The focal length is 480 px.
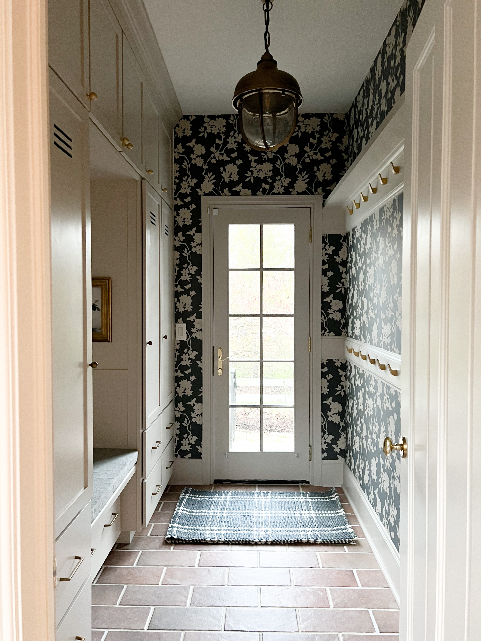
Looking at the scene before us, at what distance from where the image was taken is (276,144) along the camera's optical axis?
6.23 ft

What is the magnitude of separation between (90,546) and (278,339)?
2248 millimetres

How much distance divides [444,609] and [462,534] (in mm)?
215

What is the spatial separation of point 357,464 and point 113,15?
290 cm

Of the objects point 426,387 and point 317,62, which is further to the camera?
point 317,62

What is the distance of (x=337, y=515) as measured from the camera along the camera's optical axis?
3121 mm

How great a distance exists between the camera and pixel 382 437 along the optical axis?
2.55m

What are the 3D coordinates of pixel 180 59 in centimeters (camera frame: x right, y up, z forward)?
(-36, 155, 282)

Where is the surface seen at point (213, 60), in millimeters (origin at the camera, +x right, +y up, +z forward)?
(-163, 1546, 2826)

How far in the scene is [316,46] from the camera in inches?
106

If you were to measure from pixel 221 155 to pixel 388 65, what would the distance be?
4.81ft

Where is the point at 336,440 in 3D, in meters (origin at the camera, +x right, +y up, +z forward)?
(0.75, -0.94, 3.70)

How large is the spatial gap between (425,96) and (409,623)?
1283 mm

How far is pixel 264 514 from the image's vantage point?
318 cm

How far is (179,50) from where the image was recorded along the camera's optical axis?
2725 mm

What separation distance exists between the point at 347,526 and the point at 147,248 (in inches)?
82.4

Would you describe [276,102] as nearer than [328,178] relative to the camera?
Yes

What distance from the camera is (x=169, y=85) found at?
3105mm

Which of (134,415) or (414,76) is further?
(134,415)

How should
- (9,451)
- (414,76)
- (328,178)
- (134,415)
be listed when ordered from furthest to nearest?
(328,178) → (134,415) → (414,76) → (9,451)

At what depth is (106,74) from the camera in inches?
76.5

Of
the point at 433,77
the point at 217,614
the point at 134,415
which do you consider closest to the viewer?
the point at 433,77

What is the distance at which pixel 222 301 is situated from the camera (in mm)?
3705
